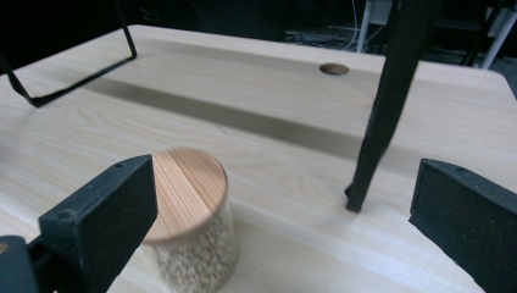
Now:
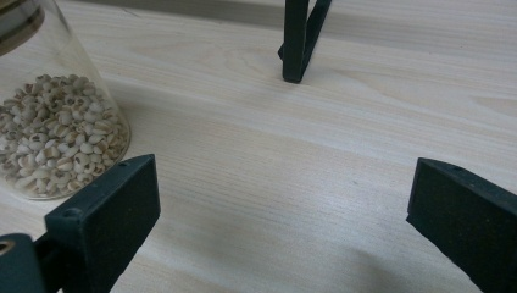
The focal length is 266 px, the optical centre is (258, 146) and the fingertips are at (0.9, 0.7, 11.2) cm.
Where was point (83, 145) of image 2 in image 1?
[218, 265]
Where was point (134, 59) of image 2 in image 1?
[230, 176]
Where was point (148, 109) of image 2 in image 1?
[247, 226]
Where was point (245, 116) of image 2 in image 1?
[320, 241]
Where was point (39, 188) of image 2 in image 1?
out of view
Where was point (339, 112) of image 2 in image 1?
[391, 244]
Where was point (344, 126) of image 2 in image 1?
[396, 257]
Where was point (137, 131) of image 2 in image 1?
[242, 246]
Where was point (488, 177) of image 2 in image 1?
out of view
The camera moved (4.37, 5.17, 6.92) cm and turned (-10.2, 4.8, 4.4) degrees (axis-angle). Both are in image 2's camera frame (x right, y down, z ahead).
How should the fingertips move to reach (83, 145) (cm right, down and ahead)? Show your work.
Same point in image 1: (218, 265)
Lens distortion: small
Without the rotation = (218, 265) rotated by (10.2, -4.8, -4.4) degrees = (205, 216)
Parallax in x = 205 - 83 = 122 px
Pixels from centre = 205 - 258 = -53 px
Depth = (focal length * move right - pixels from centre * move ahead) / parallax = (266 * 4.37 - (-53) * 6.92) / 122 = (1162.42 - (-366.76)) / 122 = 1529.18 / 122 = 12.5 cm
Right of the camera = (x - centre x) * depth / focal length = (83 - 258) * 12.5 / 266 = -8.2 cm
Down from the camera = (y - centre y) * depth / focal length = (145 - 146) * 12.5 / 266 = 0.0 cm
Offset = (right, down, depth) - fingertips = (-8.2, 0.0, 12.5) - (0.9, 0.7, 11.2) = (-9.1, -0.7, 1.3) cm
Is that point where the fingertips would close? no
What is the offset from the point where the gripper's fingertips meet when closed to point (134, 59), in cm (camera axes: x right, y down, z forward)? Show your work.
Same point in image 1: (230, 176)
Lens distortion: small
Without the rotation = (230, 176) rotated by (10.2, -4.8, -4.4) degrees = (208, 132)
Parallax in x = 208 - 134 = 74 px
Pixels from centre = 208 - 258 = -50 px
Depth = (focal length * move right - pixels from centre * move ahead) / parallax = (266 * 4.37 - (-50) * 6.92) / 74 = (1162.42 - (-346)) / 74 = 1508.42 / 74 = 20.4 cm
Right of the camera = (x - centre x) * depth / focal length = (134 - 258) * 20.4 / 266 = -9.5 cm
Down from the camera = (y - centre y) * depth / focal length = (59 - 146) * 20.4 / 266 = -6.7 cm
Offset = (right, down, depth) - fingertips = (-9.5, -6.7, 20.4) - (0.9, 0.7, 11.2) = (-10.4, -7.4, 9.2) cm
Is that point where the fingertips would close? no
